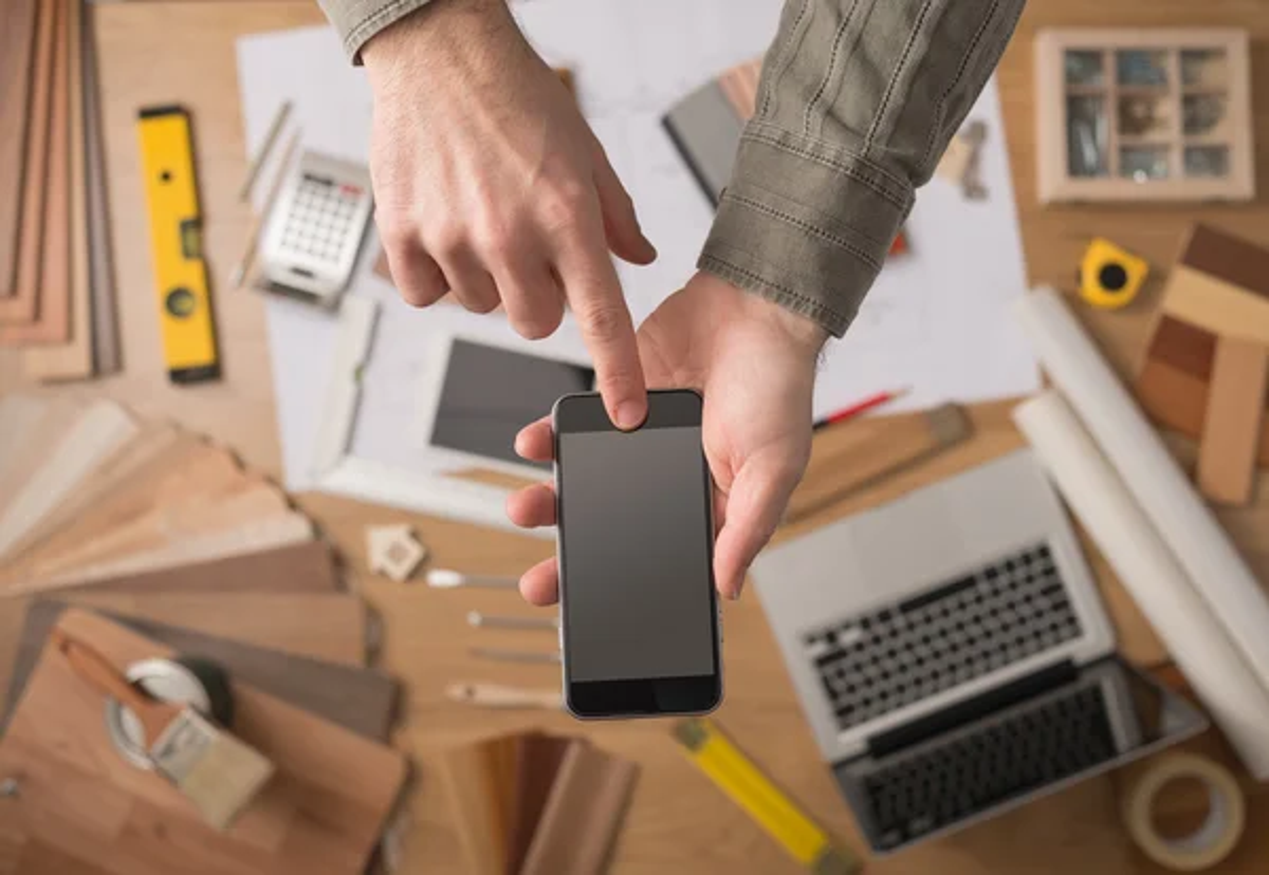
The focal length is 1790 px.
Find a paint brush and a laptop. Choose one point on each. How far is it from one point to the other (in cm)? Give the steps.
Paint brush: at (180, 740), depth ≈ 174.5 cm
Laptop: at (957, 654), depth ≈ 179.8 cm
Gap in the image plane ≈ 76.9 cm
Depth gap = 179.8 − 174.5 = 5.3 cm
Total distance = √(gap in the image plane² + depth gap²) = √(76.9² + 5.3²) = 77.1 cm
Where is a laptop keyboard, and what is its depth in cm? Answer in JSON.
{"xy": [944, 637], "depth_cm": 180.2}
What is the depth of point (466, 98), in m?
1.413
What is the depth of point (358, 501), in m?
1.850
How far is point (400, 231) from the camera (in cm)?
143.0
